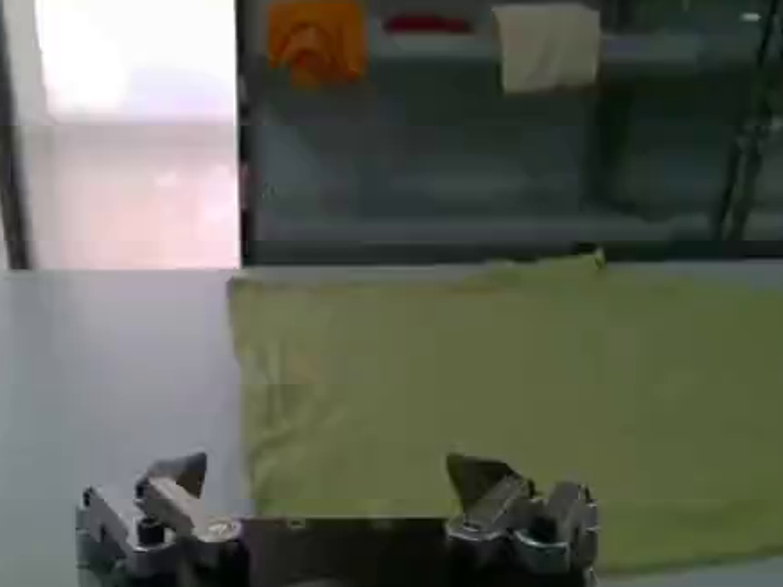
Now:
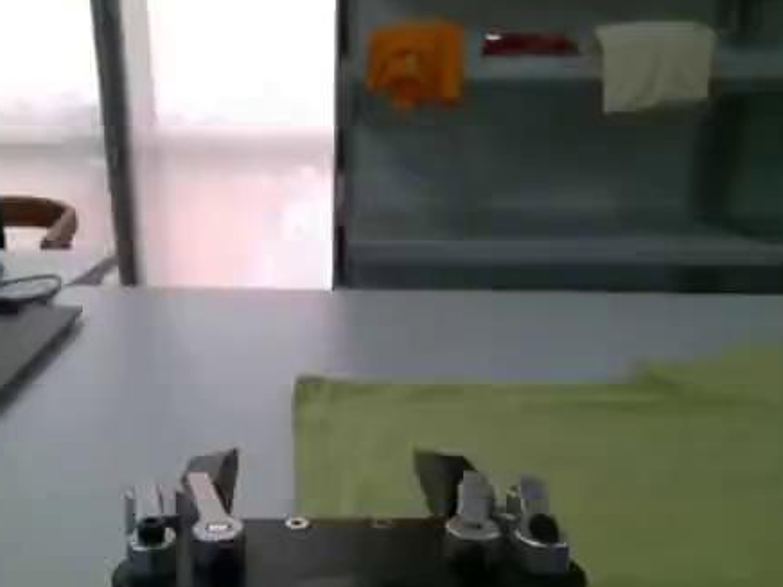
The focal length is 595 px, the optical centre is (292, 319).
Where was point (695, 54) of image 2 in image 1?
[585, 34]
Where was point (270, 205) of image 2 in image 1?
[173, 193]
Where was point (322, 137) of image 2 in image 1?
[223, 127]
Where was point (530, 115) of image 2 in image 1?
[433, 98]
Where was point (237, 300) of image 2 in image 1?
[126, 280]
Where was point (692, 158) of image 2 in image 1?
[584, 142]
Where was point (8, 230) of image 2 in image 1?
out of view
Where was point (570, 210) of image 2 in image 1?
[474, 193]
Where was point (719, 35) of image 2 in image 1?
[603, 18]
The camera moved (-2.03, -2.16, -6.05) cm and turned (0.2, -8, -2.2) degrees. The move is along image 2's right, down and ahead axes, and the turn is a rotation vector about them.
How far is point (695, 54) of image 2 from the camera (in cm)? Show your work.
Same point in image 1: (585, 34)
Lens distortion: small
Without the rotation = (585, 34) rotated by (-0.2, 8, 2.2) degrees = (708, 26)
Parallax in y = 26 − 54 = -28 px
Pixels from centre = 26 − 319 = -293 px
Depth = (focal length × move down − pixels from centre × move ahead) ÷ parallax = (595 × (-2.16) − (-293) × (-6.05)) ÷ (-28) = (-1285.2 − 1772.65) ÷ (-28) = -3057.85 ÷ (-28) = 109.2 cm
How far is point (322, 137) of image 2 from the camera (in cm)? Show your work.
Same point in image 1: (223, 127)
Lens distortion: small
Without the rotation = (223, 127) rotated by (-0.2, 8, 2.2) degrees = (314, 129)
Parallax in x = 314 − 322 = -8 px, too small to triangulate
Estimated depth ≈ 173.6 cm
